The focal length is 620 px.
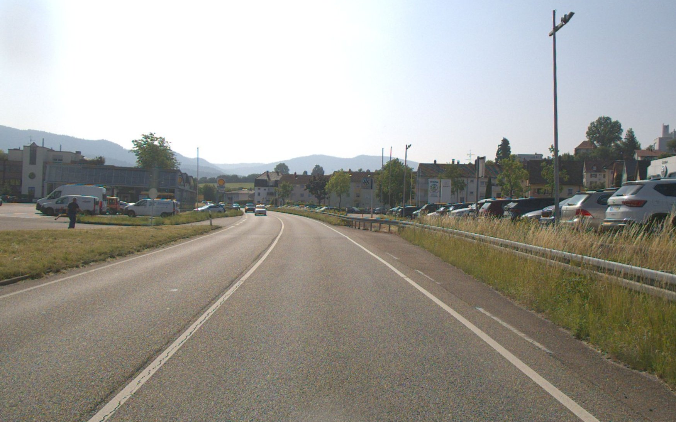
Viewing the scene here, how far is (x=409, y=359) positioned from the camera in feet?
21.1

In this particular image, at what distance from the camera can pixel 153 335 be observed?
297 inches

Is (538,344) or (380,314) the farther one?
(380,314)

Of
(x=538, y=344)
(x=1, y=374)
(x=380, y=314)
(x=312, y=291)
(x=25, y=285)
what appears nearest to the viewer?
(x=1, y=374)

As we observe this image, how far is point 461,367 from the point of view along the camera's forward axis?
20.1 feet

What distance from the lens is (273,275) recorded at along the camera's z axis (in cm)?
1403

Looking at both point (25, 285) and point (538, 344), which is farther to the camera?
point (25, 285)

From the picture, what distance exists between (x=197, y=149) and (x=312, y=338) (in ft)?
235

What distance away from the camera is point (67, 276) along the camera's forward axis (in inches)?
555

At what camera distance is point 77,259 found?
16130 millimetres

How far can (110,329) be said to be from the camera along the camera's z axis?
8.02 m

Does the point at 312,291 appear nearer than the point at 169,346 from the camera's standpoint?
No

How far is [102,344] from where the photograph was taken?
7.08 m

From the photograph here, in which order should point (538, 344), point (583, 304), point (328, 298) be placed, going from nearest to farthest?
point (538, 344)
point (583, 304)
point (328, 298)

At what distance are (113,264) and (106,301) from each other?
7.23 meters

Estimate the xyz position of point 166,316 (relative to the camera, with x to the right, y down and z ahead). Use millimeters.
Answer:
(-2416, 1416, 8809)

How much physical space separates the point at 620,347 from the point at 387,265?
34.1 ft

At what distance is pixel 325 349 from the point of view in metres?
6.91

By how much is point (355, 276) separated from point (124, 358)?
27.3ft

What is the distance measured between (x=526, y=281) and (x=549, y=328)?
294 centimetres

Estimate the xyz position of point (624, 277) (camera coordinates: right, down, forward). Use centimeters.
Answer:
(363, 80, 785)

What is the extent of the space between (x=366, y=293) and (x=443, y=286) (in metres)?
1.99

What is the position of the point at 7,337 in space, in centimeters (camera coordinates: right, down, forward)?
(-397, 145, 755)
